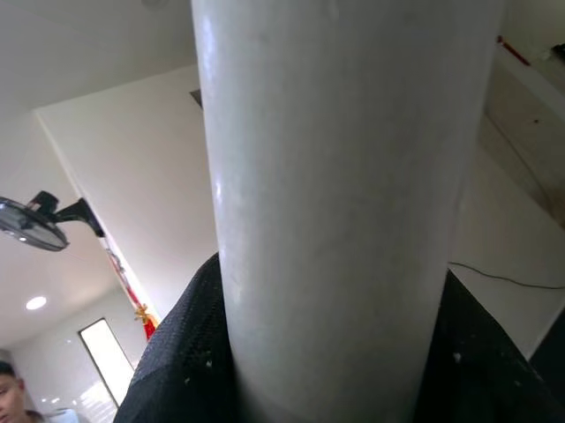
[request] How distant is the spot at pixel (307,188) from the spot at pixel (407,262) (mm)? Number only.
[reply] 18
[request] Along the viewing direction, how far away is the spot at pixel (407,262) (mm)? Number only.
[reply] 53
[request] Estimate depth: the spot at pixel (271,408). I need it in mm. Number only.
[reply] 61
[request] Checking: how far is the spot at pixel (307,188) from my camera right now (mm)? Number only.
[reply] 51
